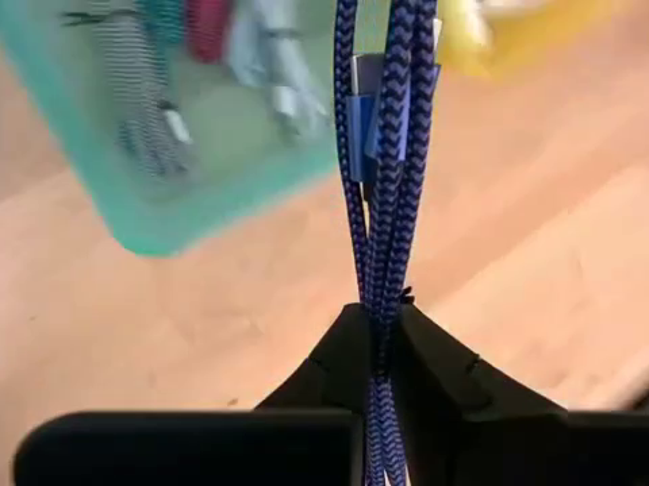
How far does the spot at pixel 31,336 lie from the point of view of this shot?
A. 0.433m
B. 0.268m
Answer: B
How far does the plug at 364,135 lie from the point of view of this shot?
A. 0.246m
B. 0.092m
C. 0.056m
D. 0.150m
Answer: B
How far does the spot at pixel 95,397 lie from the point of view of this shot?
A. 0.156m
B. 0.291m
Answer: B
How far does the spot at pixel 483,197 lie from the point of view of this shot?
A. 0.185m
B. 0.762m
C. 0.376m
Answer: C
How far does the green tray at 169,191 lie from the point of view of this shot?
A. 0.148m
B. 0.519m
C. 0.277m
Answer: C
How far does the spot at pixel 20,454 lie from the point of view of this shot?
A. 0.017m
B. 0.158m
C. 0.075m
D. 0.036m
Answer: D
